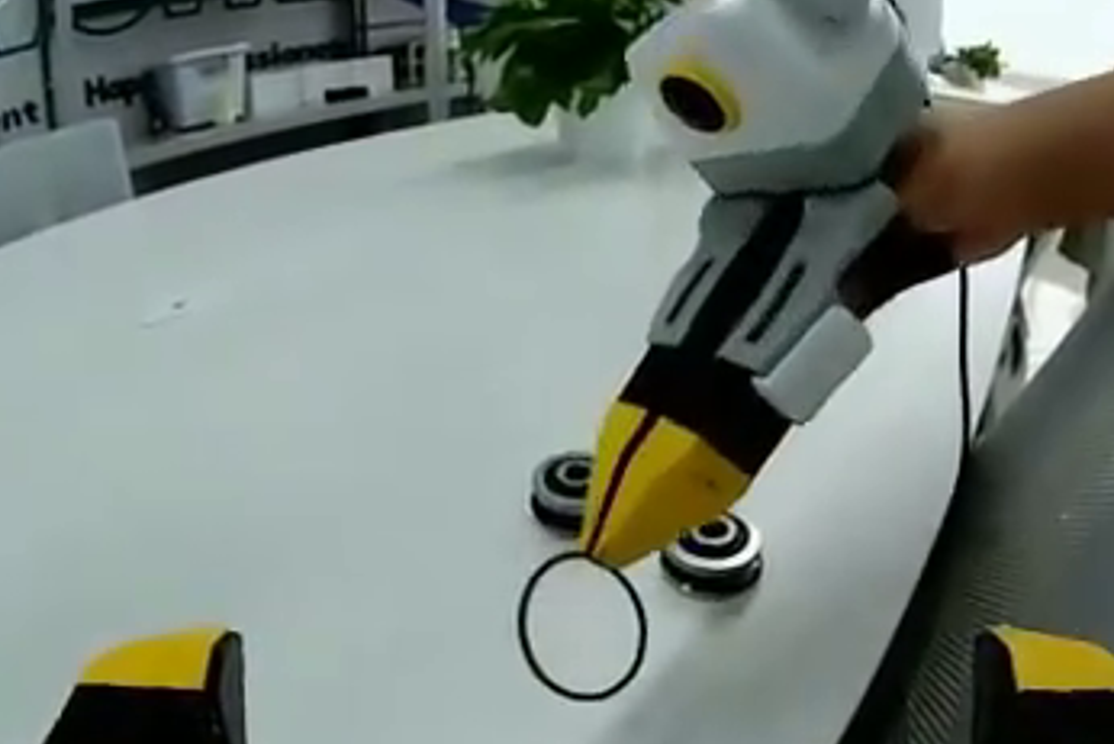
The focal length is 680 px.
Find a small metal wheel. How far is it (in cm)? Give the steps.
Pixel: (719, 562)
Endpoints: (678, 581), (762, 539)
Size in the image = sqrt((762 - 678)**2 + (581 - 539)**2) = 94 px
Actual size ~ 3.8 cm
Distance from the camera = focal length * actual size / size in the image = 680 * 3.8 / 94 = 27.5 cm
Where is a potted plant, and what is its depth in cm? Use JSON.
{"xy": [545, 53], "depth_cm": 88.3}
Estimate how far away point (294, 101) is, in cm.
224.8
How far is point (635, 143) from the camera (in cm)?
96.8
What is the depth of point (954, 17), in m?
4.70
